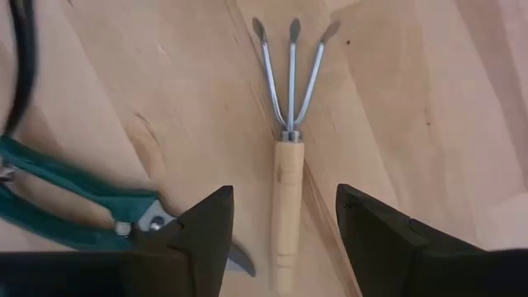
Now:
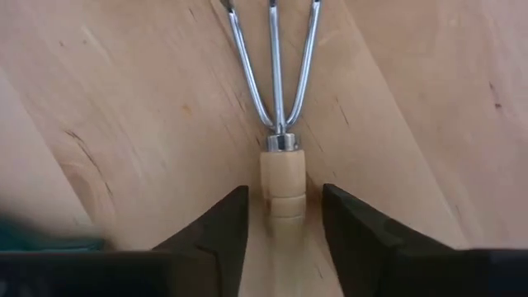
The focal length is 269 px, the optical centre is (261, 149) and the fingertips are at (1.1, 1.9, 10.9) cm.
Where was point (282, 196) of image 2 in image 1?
[289, 172]
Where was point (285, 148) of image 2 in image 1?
[292, 140]
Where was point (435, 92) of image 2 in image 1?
[390, 111]
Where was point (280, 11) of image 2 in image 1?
[297, 46]
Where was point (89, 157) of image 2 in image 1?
[151, 133]
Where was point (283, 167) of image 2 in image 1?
[290, 153]
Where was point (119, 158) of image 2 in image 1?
[173, 136]
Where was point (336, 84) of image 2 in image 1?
[328, 99]
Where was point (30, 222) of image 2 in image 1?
[110, 177]
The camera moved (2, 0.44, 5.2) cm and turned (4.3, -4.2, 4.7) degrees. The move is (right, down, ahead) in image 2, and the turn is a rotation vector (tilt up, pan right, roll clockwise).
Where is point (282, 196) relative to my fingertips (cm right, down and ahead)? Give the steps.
Match in image 1: (289, 172)
Lens distortion: small
Without the rotation = (289, 172) rotated by (-4.3, 4.2, -4.7) degrees = (312, 190)
Shift in x = 312 − 282 = 30 px
Pixels from centre = 312 − 261 = 51 px
Depth = (focal length × move right − pixels from centre × move ahead) ÷ shift = (269 × 2 − 51 × 5.2) ÷ 30 = (538 − 265.2) ÷ 30 = 272.8 ÷ 30 = 9.1 cm
Right of the camera = (x − centre x) × depth ÷ focal length = (282 − 261) × 9.1 ÷ 269 = 0.7 cm
Down from the camera = (y − centre y) × depth ÷ focal length = (196 − 149) × 9.1 ÷ 269 = 1.6 cm
Offset = (right, down, depth) − fingertips = (0.7, 1.6, 9.1) − (1.1, 1.9, 10.9) = (-0.4, -0.3, -1.8) cm
Would closing now pinch that exact spot? yes
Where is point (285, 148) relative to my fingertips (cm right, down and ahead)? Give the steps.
Match in image 1: (292, 140)
Lens distortion: small
Without the rotation = (292, 140) rotated by (-4.3, 4.2, -4.7) degrees = (312, 157)
Shift in x = 312 − 285 = 27 px
Pixels from centre = 312 − 261 = 51 px
Depth = (focal length × move right − pixels from centre × move ahead) ÷ shift = (269 × 2 − 51 × 5.2) ÷ 27 = (538 − 265.2) ÷ 27 = 272.8 ÷ 27 = 10.1 cm
Right of the camera = (x − centre x) × depth ÷ focal length = (285 − 261) × 10.1 ÷ 269 = 0.9 cm
Down from the camera = (y − centre y) × depth ÷ focal length = (148 − 149) × 10.1 ÷ 269 = 0.0 cm
Offset = (right, down, depth) − fingertips = (0.9, 0.0, 10.1) − (1.1, 1.9, 10.9) = (-0.2, -1.9, -0.8) cm
Would closing now pinch that exact spot? no
